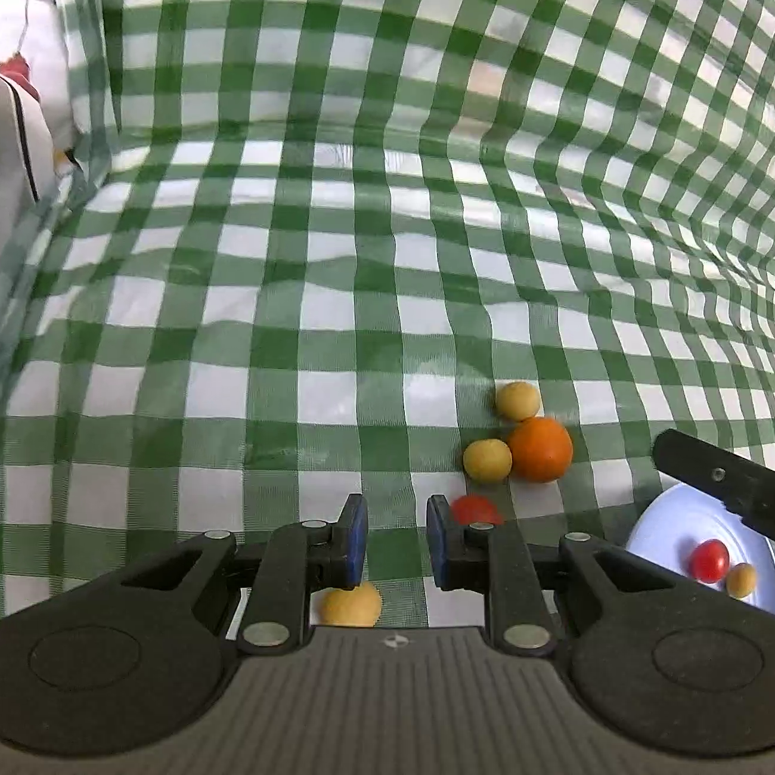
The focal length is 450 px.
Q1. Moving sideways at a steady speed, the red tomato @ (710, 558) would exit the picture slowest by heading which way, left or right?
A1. left

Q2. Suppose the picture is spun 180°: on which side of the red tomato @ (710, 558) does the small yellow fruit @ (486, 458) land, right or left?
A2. right

